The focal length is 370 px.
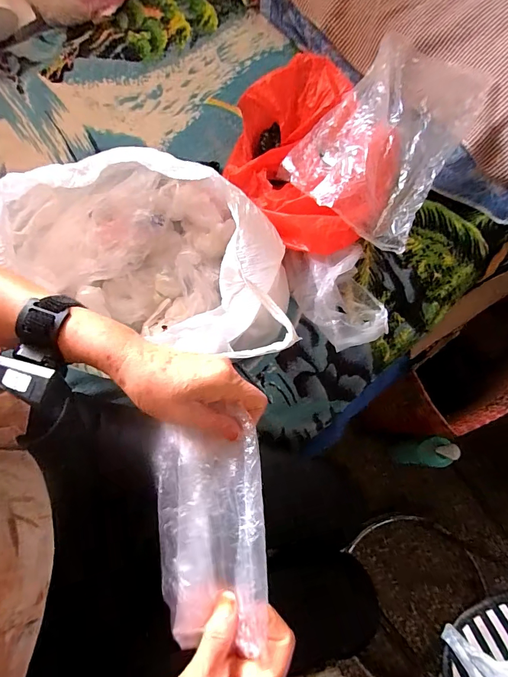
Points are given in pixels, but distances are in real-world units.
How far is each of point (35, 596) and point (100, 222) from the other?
0.436 meters

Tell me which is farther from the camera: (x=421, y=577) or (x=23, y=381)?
(x=421, y=577)

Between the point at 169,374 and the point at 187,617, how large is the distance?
0.641 ft

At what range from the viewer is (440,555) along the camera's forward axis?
875mm

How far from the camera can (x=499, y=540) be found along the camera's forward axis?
836mm

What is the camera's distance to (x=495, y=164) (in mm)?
557

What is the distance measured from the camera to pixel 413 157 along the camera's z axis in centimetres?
50.3

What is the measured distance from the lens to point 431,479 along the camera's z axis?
0.880 meters

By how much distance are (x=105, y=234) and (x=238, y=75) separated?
416mm

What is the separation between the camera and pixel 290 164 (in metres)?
0.520

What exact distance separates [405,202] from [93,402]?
1.645 ft

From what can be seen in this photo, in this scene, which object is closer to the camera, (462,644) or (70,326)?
(70,326)

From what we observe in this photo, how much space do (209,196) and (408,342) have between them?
0.380 metres

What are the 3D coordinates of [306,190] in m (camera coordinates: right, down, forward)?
(0.074, -0.208, 0.511)

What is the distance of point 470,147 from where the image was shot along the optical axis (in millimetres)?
558

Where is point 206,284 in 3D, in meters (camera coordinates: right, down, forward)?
(-0.071, -0.080, 0.540)

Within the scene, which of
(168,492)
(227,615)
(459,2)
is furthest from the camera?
(459,2)

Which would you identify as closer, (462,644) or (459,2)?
(462,644)

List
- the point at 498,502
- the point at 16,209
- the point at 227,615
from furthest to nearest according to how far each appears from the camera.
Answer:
the point at 498,502, the point at 16,209, the point at 227,615

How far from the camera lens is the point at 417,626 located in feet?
2.795

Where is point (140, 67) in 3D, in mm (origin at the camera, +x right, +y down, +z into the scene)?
(-212, -504, 677)

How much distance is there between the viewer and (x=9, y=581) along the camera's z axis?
300 mm

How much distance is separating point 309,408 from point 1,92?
0.767 meters
